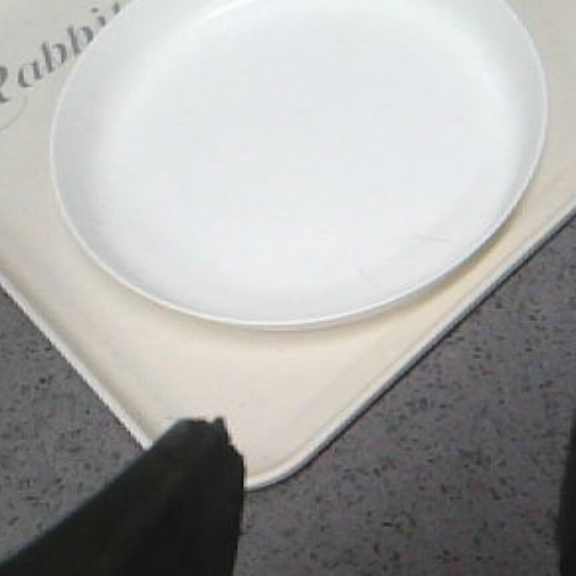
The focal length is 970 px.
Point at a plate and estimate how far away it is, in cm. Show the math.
Location: (301, 129)
Edges: (52, 132), (543, 132)
Span in the image = 543 - 52 = 491 px
True span ≈ 18.2 cm
Distance = focal length · true span / span in the image = 970 · 18.2 / 491 = 36.0 cm
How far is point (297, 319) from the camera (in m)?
0.324
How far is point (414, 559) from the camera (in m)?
0.290
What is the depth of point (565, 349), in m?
0.322
